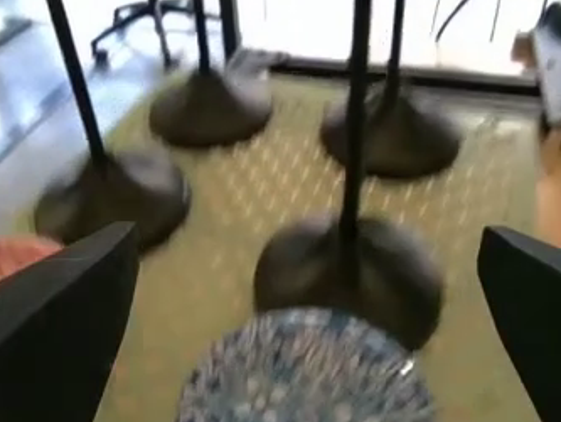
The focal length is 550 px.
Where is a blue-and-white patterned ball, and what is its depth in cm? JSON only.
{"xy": [305, 384], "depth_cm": 13.1}
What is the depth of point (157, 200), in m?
0.230
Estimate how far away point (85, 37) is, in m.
2.656
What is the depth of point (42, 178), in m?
1.837
